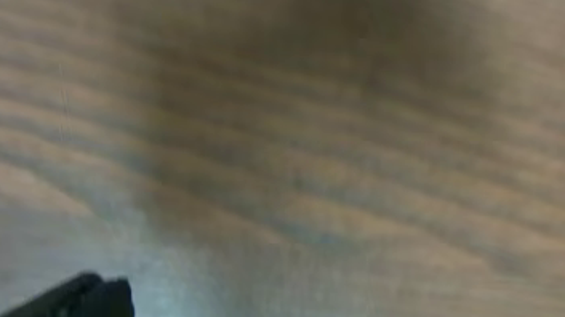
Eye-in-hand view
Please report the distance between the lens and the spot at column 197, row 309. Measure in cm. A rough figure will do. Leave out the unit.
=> 21
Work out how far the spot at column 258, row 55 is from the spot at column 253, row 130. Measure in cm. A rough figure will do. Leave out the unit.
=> 3
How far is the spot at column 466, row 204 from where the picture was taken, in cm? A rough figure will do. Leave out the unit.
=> 22
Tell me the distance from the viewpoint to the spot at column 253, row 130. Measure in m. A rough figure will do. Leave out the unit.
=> 0.21
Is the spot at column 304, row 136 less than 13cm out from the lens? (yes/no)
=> No.
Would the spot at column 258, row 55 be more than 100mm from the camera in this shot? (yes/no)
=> Yes.
